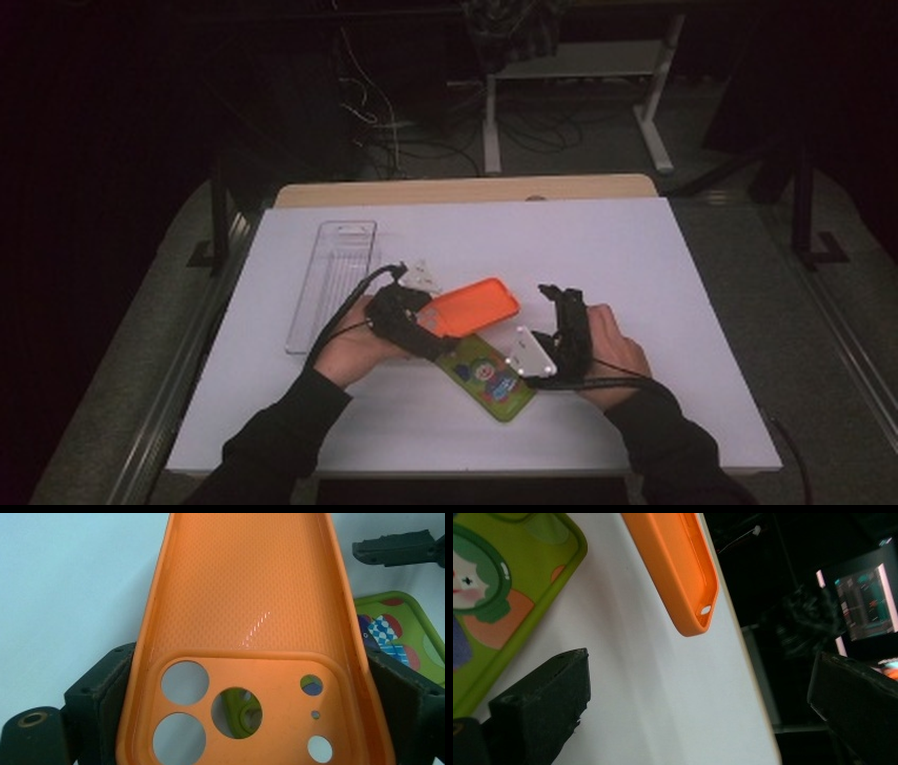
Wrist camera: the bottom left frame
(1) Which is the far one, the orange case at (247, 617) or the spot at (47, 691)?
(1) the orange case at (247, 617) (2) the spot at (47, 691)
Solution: 2
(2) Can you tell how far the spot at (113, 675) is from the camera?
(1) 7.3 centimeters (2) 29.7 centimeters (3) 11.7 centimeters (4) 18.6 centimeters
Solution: 1
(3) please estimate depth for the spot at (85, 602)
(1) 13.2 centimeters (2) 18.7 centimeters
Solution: 2
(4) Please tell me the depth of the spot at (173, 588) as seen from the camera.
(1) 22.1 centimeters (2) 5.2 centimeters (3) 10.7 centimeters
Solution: 3
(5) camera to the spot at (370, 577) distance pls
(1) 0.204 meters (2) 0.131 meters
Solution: 1
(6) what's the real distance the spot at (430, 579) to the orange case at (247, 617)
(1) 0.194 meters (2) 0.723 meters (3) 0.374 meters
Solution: 1
